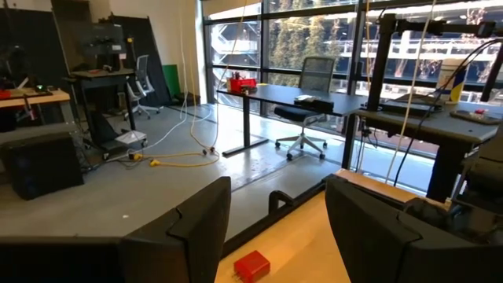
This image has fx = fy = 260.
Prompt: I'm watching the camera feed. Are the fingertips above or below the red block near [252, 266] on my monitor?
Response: above

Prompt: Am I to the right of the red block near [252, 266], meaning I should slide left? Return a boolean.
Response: true

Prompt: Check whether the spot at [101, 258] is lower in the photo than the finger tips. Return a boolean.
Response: true

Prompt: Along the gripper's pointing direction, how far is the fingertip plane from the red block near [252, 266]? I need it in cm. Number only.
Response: 27.7

